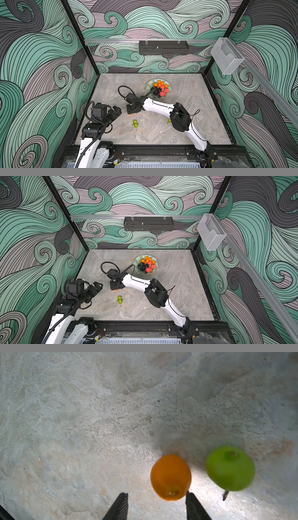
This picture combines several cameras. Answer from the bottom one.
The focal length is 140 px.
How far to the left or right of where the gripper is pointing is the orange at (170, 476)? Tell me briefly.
Around 13 millimeters to the right.

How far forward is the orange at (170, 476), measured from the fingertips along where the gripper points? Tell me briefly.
Estimated 12 millimeters.

